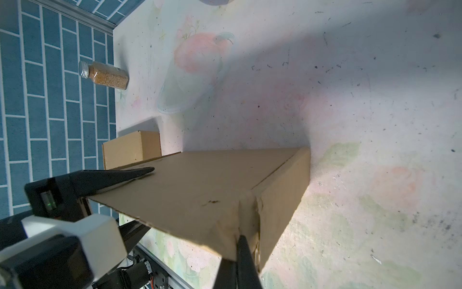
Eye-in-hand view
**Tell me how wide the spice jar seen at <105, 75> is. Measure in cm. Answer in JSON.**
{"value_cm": 6.1}

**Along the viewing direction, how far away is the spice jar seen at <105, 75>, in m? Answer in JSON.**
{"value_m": 0.497}

